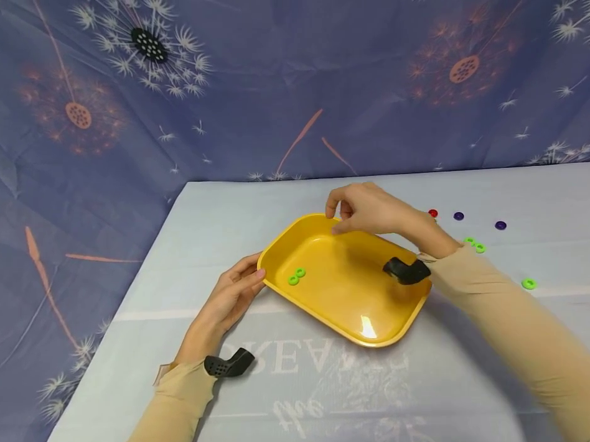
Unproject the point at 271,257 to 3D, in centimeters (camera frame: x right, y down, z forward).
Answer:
(-3.7, 6.5, 47.1)

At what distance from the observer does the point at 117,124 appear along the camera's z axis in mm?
548

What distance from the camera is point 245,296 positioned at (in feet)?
1.520

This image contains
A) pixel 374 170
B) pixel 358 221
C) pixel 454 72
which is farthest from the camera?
pixel 374 170

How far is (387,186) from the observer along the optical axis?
59.4cm

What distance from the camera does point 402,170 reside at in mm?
597

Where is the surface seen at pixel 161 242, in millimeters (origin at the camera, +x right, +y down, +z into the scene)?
(-260, 46, 602)

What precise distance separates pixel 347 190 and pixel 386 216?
0.065 meters

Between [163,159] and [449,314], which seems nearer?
[449,314]

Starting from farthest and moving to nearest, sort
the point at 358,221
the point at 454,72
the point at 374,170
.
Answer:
the point at 374,170 → the point at 454,72 → the point at 358,221

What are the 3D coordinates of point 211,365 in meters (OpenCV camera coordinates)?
(-0.105, 0.206, 0.383)

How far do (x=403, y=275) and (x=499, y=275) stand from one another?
102 mm

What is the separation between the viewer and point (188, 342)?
1.327 ft

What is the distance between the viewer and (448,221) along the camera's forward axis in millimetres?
498

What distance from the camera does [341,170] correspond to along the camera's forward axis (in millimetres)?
609

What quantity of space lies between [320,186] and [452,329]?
0.418m

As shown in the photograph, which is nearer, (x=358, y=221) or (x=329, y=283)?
(x=358, y=221)

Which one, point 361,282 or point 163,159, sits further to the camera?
point 163,159

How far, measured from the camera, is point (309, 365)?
1.305ft

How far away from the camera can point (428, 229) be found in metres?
0.297

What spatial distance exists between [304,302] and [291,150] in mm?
312

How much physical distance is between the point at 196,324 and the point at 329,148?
0.388 meters

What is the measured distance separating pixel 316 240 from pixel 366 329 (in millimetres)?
189
